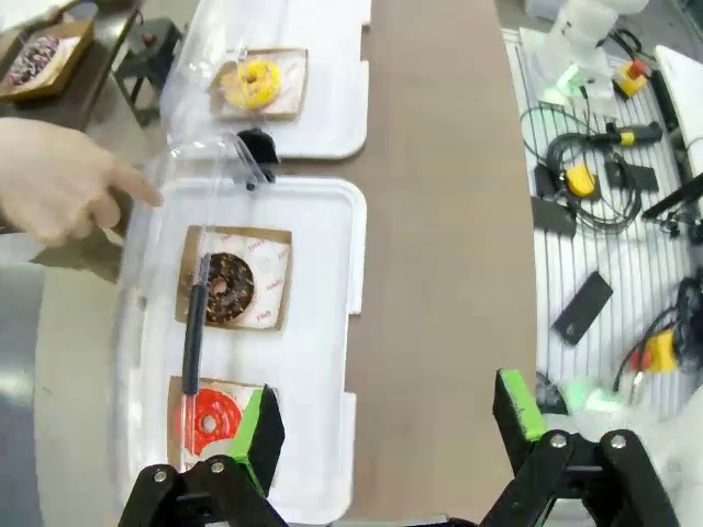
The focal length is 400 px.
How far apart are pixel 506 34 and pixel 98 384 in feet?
3.663

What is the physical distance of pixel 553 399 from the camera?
1.960 ft

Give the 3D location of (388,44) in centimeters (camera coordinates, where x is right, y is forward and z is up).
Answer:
(6.7, 61.5, 38.9)

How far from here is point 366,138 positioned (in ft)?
1.865

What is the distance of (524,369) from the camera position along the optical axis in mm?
494

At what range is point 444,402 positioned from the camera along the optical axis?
1.596ft

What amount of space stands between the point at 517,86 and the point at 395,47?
329 mm

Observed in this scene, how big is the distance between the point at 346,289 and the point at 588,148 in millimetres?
620

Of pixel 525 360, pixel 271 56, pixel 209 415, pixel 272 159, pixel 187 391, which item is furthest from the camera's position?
pixel 271 56

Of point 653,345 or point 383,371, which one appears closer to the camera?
point 383,371

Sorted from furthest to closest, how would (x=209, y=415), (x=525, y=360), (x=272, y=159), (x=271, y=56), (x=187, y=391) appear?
1. (x=271, y=56)
2. (x=272, y=159)
3. (x=525, y=360)
4. (x=209, y=415)
5. (x=187, y=391)

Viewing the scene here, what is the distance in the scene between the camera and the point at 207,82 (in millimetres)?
412

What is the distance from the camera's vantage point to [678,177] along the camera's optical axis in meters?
0.702

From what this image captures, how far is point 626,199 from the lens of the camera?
69.2 centimetres

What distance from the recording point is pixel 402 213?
54.1cm

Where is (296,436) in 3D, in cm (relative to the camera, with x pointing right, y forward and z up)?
(-6.8, 47.4, -21.4)

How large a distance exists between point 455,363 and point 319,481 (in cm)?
23.3

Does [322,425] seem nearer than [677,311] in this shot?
Yes

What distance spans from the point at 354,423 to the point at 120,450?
0.902 ft

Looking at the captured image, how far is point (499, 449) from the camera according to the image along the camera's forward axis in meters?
0.472

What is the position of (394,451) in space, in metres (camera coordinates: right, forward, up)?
(0.058, 0.474, -0.237)

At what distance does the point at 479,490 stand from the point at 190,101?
24.25 inches

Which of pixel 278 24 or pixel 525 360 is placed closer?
pixel 525 360
